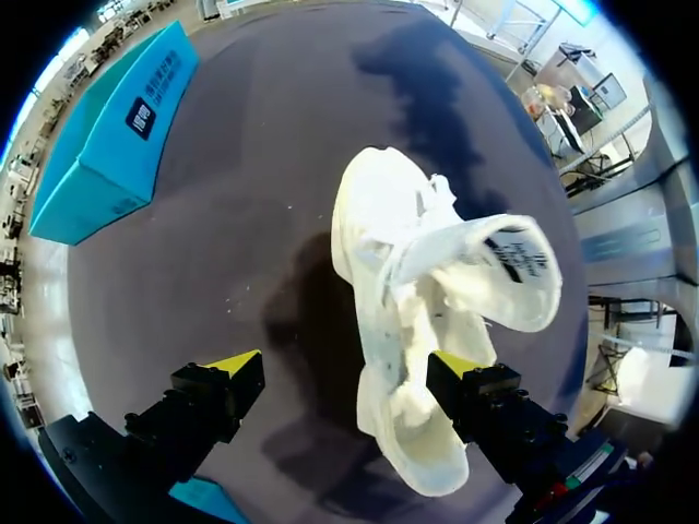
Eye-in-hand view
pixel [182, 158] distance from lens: 22.7 cm
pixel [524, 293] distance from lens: 7.8 cm
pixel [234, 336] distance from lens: 20.8 cm
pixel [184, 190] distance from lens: 22.3 cm
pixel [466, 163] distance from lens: 24.2 cm
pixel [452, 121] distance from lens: 25.0 cm
